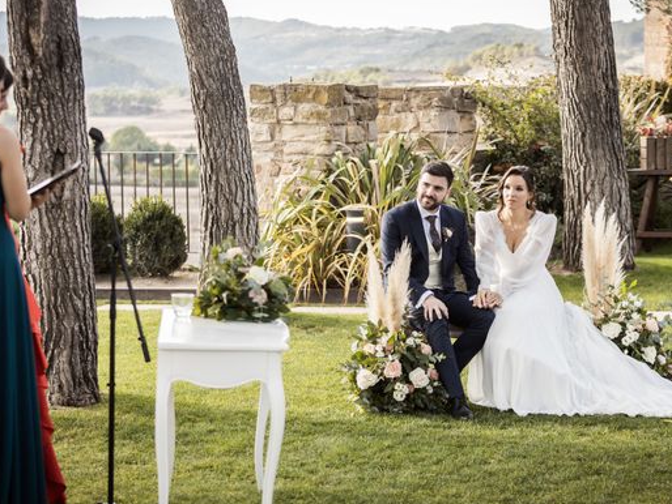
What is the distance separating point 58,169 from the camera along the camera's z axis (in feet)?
20.4

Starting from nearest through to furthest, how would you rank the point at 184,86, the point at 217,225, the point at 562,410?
the point at 562,410
the point at 217,225
the point at 184,86

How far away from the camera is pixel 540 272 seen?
6.76m

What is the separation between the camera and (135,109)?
1175 inches

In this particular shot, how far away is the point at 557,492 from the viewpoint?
197 inches

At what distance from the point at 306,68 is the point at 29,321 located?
101 feet

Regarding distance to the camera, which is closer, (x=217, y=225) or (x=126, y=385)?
(x=126, y=385)

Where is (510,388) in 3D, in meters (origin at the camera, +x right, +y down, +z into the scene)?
(0.94, 0.74, 6.56)

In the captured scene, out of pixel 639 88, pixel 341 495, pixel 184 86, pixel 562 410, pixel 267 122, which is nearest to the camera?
pixel 341 495

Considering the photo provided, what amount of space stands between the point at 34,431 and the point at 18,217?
76 centimetres

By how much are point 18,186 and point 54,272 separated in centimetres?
213

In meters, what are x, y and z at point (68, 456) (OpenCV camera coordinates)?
(-1.23, 0.94, 5.59)

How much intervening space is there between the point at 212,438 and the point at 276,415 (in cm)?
184

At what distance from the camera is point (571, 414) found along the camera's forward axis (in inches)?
250

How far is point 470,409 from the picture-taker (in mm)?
6474

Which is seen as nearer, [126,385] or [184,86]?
[126,385]

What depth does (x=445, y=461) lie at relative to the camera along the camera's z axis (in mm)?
5483

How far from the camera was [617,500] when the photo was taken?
4895 millimetres

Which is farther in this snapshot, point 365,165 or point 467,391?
point 365,165

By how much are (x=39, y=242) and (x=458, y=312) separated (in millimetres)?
2262

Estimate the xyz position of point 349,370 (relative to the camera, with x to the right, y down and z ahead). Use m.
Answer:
(0.07, 0.64, 6.60)

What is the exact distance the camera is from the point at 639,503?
4855 millimetres

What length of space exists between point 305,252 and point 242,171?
1218mm
